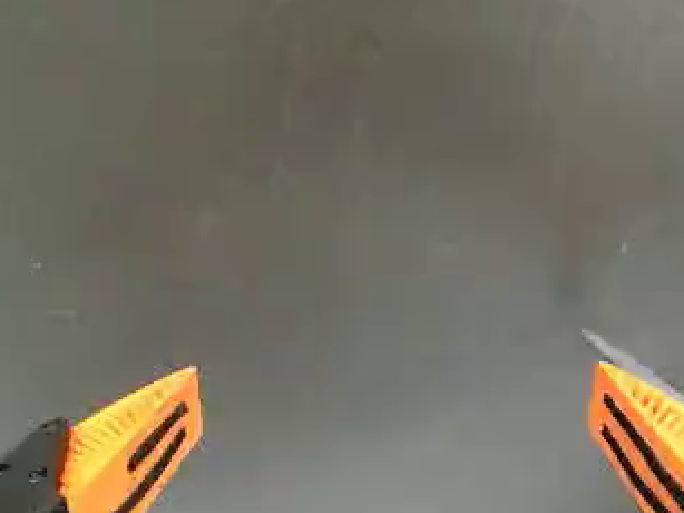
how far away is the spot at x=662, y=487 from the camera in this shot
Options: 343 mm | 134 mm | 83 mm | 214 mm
134 mm
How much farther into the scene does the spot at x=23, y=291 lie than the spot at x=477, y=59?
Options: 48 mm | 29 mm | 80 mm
48 mm
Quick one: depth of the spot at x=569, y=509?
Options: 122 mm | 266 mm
266 mm
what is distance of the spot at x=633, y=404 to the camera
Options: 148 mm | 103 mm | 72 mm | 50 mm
148 mm
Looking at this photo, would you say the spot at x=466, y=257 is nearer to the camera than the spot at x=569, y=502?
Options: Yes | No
Yes
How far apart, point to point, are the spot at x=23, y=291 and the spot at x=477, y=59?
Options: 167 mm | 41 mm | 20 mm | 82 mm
167 mm
